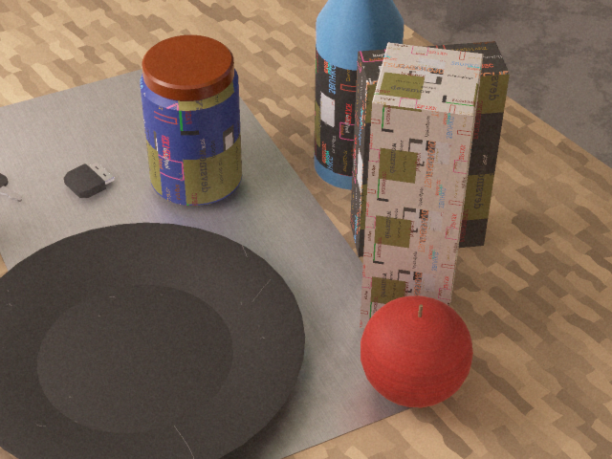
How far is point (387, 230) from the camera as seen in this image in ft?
2.746

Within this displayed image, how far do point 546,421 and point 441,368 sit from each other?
9.6cm

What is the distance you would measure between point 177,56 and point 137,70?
20.7 centimetres

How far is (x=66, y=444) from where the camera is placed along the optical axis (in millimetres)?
817

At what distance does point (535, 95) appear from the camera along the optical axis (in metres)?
2.541

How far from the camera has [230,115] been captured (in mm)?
957

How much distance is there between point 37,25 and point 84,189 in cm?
26.7

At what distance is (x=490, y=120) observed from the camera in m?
0.888

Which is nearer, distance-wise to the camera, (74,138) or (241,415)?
(241,415)

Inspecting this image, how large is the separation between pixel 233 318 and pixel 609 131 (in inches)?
67.12

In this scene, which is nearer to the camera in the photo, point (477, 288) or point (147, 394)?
point (147, 394)

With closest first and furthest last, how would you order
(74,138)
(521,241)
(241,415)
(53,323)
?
(241,415) → (53,323) → (521,241) → (74,138)

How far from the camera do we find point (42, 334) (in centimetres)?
89.7

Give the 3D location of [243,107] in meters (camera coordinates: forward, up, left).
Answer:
(1.104, 0.110, 0.057)

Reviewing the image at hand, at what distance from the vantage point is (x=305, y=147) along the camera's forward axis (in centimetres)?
106.5

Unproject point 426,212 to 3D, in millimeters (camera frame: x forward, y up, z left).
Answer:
(819, 11, -81)

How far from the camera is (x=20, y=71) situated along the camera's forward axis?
114.4 centimetres
